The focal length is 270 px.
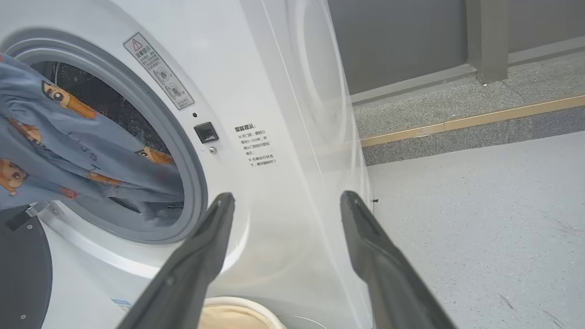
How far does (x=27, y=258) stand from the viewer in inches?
17.32

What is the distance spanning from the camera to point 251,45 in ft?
0.715

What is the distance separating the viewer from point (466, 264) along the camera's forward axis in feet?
1.905

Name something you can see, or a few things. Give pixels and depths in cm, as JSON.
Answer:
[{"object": "speckled grey stone kerb", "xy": [429, 107], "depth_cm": 96.8}, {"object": "yellowish strip", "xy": [484, 118], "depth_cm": 82.9}, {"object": "plain dark grey wall", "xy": [403, 16], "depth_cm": 98.7}, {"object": "lighter grey upright post", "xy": [486, 20], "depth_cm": 87.7}]

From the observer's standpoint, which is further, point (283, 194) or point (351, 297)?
point (351, 297)

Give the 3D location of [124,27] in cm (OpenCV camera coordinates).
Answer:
(-16.4, -13.3, 24.9)

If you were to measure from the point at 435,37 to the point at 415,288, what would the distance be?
119.1 centimetres

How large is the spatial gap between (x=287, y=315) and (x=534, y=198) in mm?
671

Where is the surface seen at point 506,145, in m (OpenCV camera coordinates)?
(0.683, -0.061, 0.846)

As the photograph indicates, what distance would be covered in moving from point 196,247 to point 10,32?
407 millimetres

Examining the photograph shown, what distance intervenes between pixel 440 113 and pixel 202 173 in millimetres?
862

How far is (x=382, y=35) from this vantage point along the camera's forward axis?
103.4 cm

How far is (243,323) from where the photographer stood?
0.444 metres

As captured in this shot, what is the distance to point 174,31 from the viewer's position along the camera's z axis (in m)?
0.222

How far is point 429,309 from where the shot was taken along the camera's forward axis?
0.062 metres

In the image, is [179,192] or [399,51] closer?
[179,192]

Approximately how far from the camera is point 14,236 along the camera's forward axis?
1.393 ft

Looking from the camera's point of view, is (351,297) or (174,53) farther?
(351,297)
